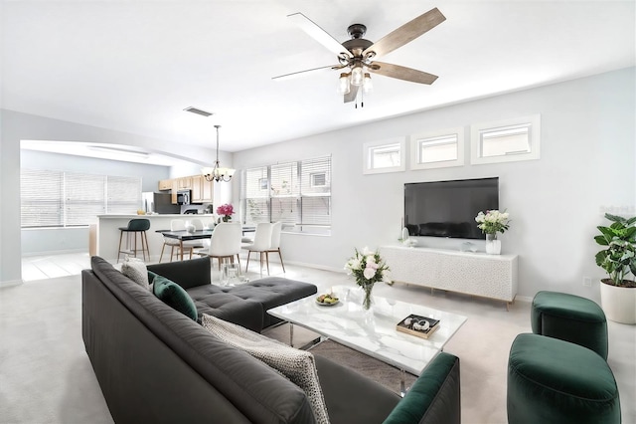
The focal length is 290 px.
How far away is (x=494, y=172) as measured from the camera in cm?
396

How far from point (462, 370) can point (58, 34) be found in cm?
423

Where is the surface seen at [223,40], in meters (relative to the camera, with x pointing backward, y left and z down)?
(-2.61, 0.84, -1.52)

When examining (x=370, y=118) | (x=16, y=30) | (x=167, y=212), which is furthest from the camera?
(x=167, y=212)

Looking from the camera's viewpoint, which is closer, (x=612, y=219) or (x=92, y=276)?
(x=92, y=276)

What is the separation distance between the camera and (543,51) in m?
2.79

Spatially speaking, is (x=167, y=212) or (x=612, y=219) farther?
(x=167, y=212)

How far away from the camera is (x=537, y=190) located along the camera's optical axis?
3.67m

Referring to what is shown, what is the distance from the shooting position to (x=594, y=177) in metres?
3.33

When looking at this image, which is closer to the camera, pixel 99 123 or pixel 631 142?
pixel 631 142

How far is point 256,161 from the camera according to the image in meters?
7.00

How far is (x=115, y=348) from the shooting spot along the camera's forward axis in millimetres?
1400

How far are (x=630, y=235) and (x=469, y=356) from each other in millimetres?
2145

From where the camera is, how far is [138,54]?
9.30 feet

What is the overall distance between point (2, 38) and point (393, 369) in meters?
4.27

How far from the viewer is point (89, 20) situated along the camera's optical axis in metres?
2.33

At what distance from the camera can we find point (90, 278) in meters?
2.01

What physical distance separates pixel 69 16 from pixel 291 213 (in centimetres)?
461

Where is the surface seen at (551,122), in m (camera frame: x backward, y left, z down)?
(-3.57, -2.83, -1.08)

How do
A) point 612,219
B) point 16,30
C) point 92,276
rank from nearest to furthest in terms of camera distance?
1. point 92,276
2. point 16,30
3. point 612,219

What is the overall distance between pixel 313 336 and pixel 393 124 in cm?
356

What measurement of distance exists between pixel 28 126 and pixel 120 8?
3.76 metres

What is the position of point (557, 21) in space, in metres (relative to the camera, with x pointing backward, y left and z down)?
(-2.36, -1.92, -1.53)
